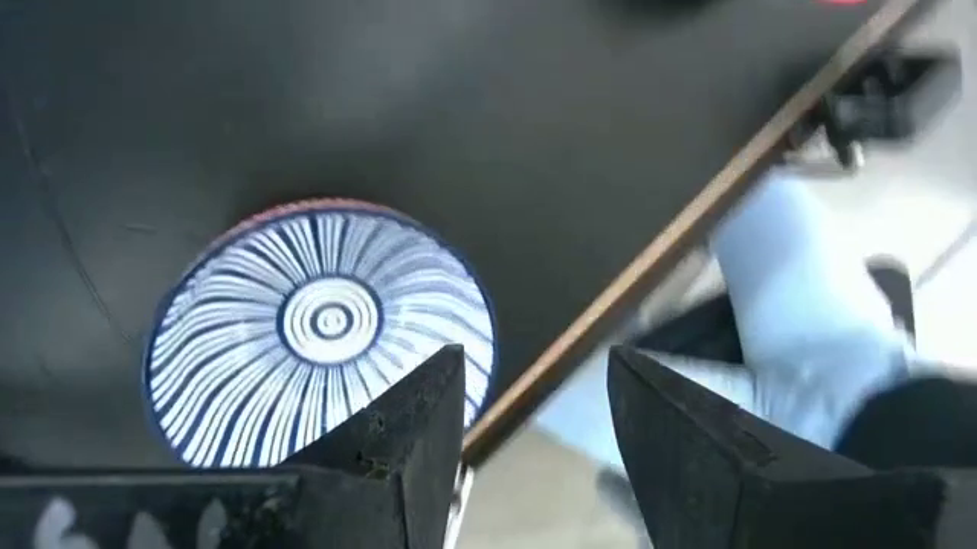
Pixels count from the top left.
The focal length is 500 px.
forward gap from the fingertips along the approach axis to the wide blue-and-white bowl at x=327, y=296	10.7 cm.
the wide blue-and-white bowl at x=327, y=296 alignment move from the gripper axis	Left 8.4 cm, down 2.6 cm.
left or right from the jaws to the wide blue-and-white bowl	Left.
